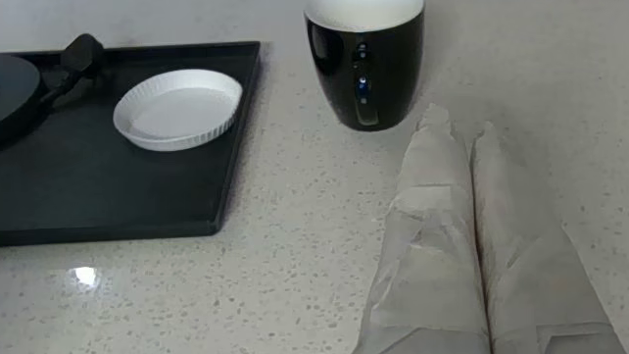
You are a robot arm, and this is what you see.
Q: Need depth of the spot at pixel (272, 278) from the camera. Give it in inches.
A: About 15.8 in from the camera.
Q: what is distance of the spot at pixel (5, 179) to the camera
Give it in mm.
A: About 499 mm.
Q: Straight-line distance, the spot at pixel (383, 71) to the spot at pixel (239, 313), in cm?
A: 20.0 cm or so.
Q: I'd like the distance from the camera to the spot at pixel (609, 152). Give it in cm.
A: 45.0 cm, roughly.
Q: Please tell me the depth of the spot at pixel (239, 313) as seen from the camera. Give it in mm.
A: The depth is 385 mm.
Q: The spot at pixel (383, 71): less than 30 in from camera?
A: yes
